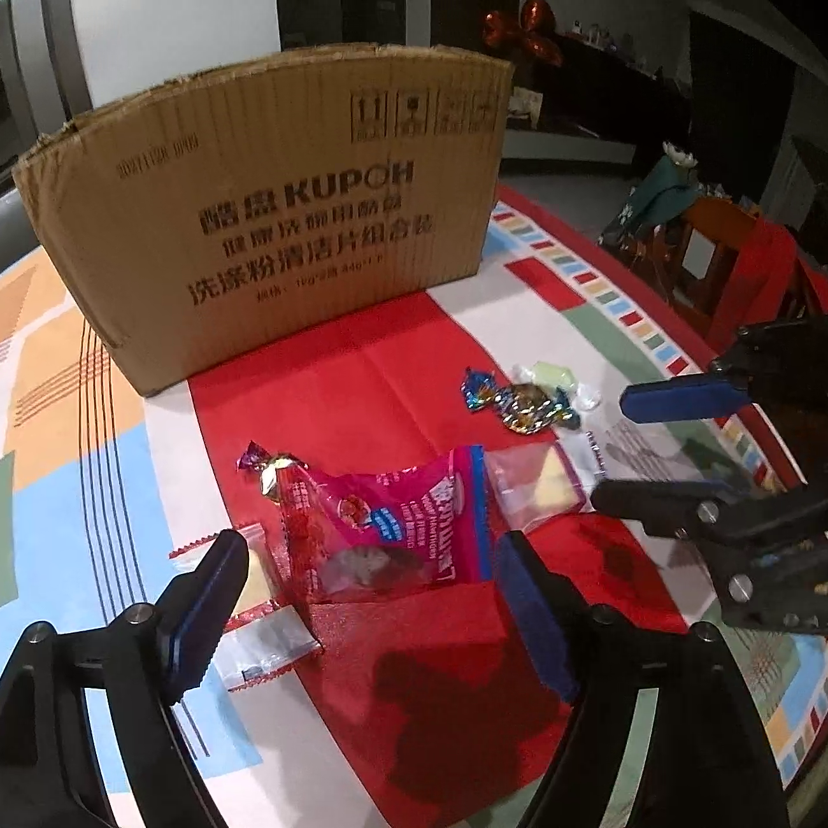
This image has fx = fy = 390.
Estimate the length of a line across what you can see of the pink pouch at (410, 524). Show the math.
True size ~ 7.2 cm
Edges: (287, 537), (487, 516)
Apparent size = sqrt((487 - 287)**2 + (537 - 516)**2) = 201 px
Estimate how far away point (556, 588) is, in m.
0.081
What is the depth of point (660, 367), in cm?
20.7
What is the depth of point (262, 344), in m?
0.214
